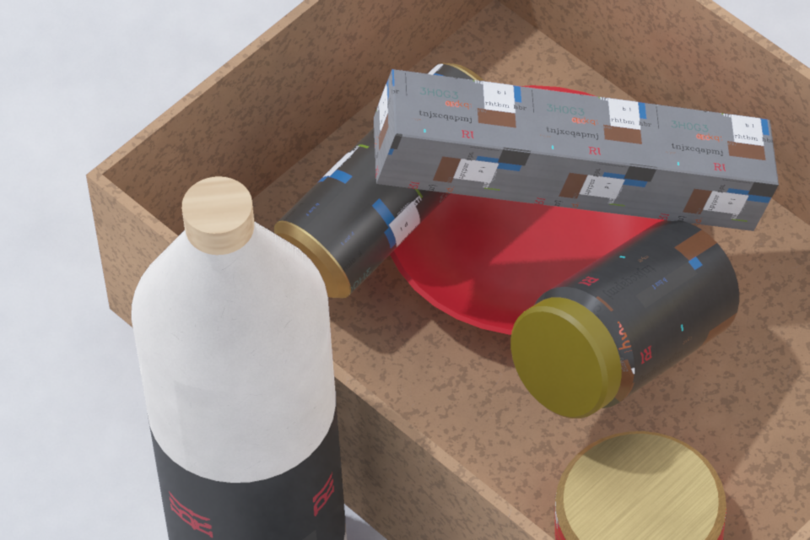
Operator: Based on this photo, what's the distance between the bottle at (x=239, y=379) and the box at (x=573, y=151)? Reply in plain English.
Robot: Looks like 0.27 metres.
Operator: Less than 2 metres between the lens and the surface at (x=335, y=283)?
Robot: Yes
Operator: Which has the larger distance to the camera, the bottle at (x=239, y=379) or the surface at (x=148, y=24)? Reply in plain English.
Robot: The more distant is the surface at (x=148, y=24).
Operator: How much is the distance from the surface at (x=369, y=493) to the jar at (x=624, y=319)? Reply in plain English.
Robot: It comes to 0.16 metres.
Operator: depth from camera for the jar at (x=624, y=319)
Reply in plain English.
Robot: 1.59 metres from the camera.
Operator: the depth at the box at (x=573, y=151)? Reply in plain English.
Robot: 1.62 metres from the camera.
